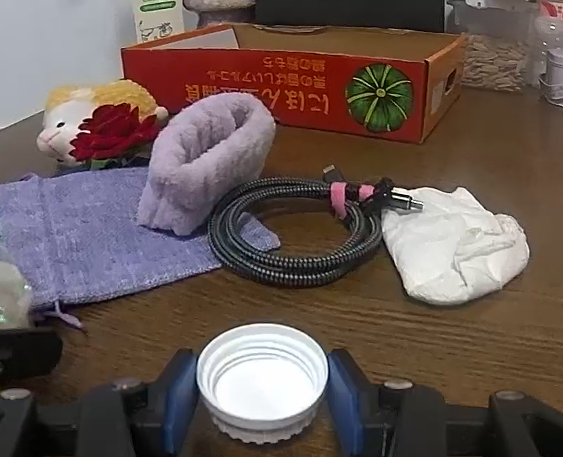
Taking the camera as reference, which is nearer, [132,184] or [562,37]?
[132,184]

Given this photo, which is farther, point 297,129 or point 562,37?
point 562,37

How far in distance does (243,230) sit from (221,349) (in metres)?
0.140

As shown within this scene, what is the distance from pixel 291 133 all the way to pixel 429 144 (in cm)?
11.8

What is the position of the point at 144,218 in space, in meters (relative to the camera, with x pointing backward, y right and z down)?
(-0.275, -0.075, -0.006)

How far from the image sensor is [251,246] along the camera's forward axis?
0.244m

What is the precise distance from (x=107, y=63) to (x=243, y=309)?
857 millimetres

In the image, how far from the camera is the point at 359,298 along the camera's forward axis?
0.231 meters

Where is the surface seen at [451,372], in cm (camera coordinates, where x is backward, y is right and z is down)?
(-18.6, 6.6, 5.5)

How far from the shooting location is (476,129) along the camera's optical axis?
45.8cm

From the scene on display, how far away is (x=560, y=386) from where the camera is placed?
174mm

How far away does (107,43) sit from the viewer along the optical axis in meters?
0.914

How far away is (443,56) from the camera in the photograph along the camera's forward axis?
1.385 ft

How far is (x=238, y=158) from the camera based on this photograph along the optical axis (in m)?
0.275

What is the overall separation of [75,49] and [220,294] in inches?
35.45

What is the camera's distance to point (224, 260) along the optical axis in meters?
0.252
